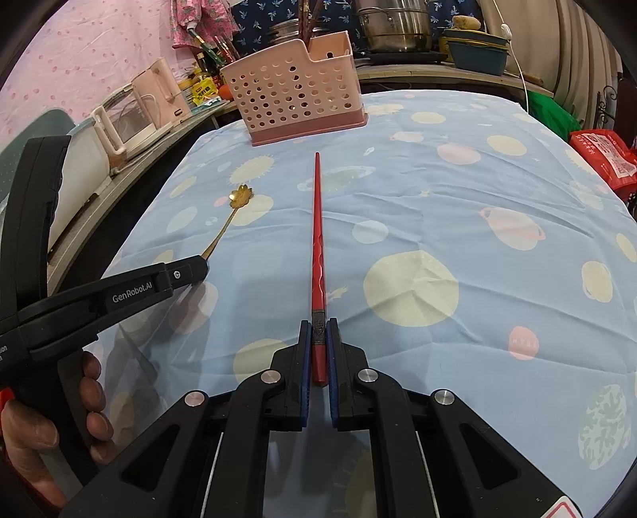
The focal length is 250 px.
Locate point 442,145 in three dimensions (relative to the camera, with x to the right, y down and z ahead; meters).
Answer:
(0.132, -0.133, 0.221)

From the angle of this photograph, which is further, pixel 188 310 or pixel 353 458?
pixel 188 310

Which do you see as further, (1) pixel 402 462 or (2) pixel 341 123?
(2) pixel 341 123

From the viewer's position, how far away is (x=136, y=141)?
18.85 inches

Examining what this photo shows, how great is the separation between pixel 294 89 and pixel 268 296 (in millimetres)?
285

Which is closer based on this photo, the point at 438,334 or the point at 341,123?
the point at 438,334

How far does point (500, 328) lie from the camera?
0.100 meters

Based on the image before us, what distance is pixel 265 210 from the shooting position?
0.714 ft

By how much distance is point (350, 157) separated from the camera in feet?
0.793

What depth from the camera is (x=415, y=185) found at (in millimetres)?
185

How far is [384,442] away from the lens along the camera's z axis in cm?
4.6

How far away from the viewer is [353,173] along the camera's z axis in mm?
219

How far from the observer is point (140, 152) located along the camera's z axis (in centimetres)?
48.4

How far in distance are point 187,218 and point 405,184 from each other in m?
0.238

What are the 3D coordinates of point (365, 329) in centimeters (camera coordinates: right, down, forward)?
(2.3, 3.2, 12.3)

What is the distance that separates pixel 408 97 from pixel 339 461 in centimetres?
51.2

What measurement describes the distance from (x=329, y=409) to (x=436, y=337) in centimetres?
6.3

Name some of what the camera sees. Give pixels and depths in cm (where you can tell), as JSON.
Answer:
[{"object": "pink perforated utensil basket", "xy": [294, 95], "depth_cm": 27.8}, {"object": "chopstick", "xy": [317, 222], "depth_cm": 18.1}, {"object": "red bag", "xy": [605, 155]}, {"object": "spoon", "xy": [226, 227], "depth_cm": 22.0}, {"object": "pink kettle", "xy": [159, 92], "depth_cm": 48.5}]
